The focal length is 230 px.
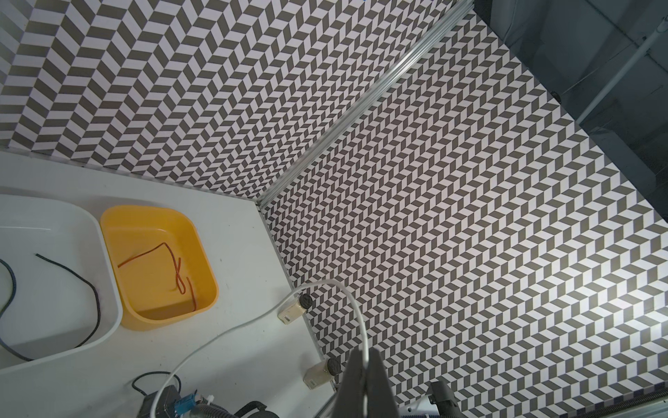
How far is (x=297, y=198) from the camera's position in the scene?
90.6 cm

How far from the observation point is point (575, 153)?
57.0 cm

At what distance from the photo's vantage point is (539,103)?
60.5cm

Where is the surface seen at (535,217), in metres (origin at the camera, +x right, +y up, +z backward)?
(0.450, 0.029, -0.595)

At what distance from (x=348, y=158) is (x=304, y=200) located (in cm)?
22.5

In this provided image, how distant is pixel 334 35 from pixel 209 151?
0.451m

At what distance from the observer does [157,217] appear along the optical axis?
55.4 centimetres

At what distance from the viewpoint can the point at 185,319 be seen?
0.529 meters

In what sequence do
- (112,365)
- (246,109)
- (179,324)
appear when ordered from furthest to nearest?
(246,109)
(179,324)
(112,365)

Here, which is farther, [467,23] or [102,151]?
[467,23]

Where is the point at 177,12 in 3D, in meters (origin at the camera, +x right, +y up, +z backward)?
(-0.326, 0.363, -0.421)

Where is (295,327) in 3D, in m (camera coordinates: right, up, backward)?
(-0.211, -0.308, -0.774)

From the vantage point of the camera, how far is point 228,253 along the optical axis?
2.409 ft

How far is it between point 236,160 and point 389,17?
58.3 cm

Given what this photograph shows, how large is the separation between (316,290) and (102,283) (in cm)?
54.1

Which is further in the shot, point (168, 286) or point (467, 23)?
point (467, 23)

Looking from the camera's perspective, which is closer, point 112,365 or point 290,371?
point 112,365

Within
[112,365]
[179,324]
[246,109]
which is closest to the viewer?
[112,365]

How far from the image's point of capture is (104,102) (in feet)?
1.550

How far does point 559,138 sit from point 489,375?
0.598 metres

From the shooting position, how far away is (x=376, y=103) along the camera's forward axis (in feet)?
2.577

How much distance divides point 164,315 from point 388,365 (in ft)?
1.970

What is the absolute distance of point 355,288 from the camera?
787 millimetres
